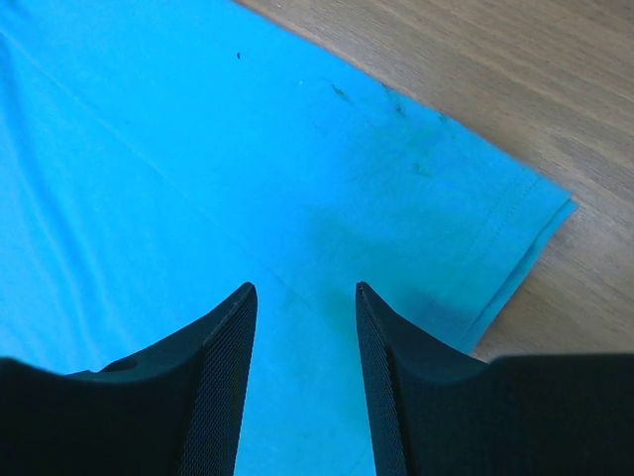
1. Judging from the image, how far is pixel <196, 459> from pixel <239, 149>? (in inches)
approx. 6.2 in
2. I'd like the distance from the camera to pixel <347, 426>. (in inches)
approx. 8.0 in
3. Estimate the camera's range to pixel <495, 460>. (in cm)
approx. 3.9 cm
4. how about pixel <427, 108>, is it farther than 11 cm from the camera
yes
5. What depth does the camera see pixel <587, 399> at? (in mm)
approx. 31 mm
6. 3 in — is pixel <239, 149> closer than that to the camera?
no
